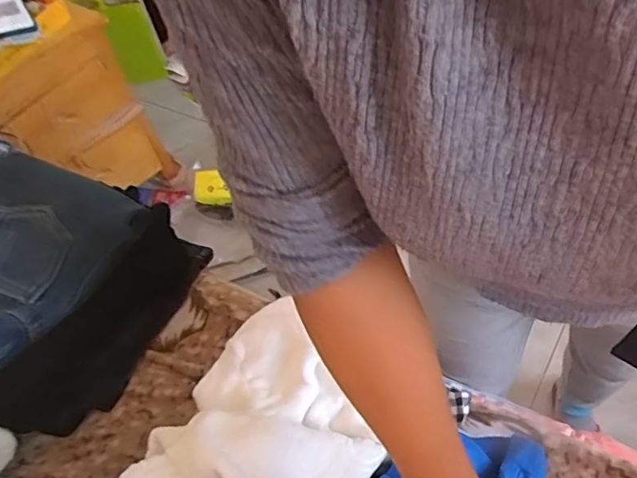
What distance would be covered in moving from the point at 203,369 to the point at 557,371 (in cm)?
81.3

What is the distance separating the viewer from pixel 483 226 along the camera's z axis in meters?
0.247

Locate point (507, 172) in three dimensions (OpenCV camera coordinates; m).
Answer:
(0.078, -0.026, 0.228)

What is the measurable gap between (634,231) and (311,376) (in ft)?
1.514

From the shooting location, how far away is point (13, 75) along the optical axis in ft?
4.124

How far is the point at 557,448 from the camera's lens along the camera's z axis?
60.9cm

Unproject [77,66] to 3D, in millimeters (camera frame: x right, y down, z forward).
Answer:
(-526, -369, 1421)

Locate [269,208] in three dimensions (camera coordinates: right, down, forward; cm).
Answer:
(-2.4, -1.4, 30.7)

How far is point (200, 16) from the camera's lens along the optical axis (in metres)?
0.241

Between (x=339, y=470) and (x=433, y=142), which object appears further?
(x=339, y=470)

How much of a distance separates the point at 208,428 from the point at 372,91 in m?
0.423

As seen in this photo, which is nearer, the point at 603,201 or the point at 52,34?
the point at 603,201

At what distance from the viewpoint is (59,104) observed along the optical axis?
1389mm

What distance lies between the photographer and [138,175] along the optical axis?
161.0 centimetres

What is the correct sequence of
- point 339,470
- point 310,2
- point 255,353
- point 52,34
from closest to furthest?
point 310,2
point 339,470
point 255,353
point 52,34

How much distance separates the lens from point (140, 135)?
161.1 centimetres

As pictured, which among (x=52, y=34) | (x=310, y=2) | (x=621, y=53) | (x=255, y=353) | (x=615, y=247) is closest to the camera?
(x=621, y=53)

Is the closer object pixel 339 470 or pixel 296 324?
pixel 339 470

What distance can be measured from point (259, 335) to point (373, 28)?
513 mm

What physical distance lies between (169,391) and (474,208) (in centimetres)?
61.9

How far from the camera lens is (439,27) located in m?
0.193

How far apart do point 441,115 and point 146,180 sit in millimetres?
1510

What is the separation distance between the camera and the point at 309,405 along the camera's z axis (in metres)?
0.616
